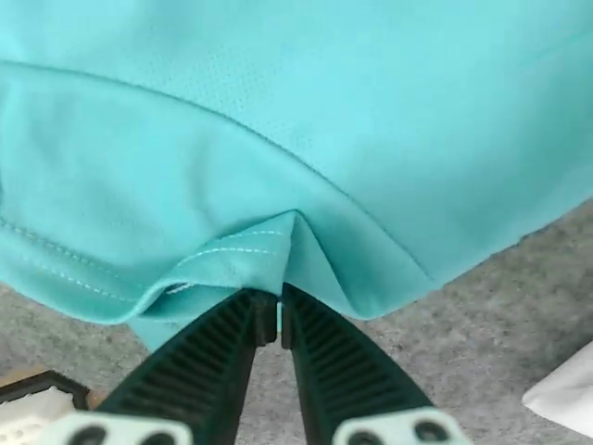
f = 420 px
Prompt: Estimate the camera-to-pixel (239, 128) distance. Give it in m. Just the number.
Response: 0.121

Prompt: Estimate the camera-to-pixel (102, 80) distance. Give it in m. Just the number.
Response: 0.118

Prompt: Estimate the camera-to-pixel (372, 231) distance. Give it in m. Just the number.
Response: 0.130

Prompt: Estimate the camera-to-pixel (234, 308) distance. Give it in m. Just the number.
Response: 0.112

